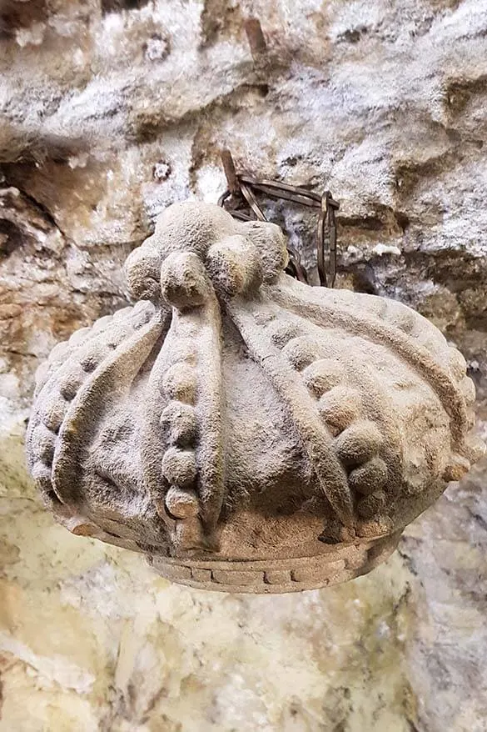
Does the spot at (255, 53) or the spot at (123, 462) sit farther from the camera?
the spot at (255, 53)
How far is the stone crown sculpture from me, looking through this camera, in m?
about 0.85 m
I want to know how far the stone crown sculpture at pixel (246, 416) is from the spot at (255, 53). Give it in m.
about 0.57 m
the camera and the spot at (366, 224) more than 1.9 m apart?
no
How far is the spot at (153, 30) from me, looking through this camera, in m?
about 1.27 m
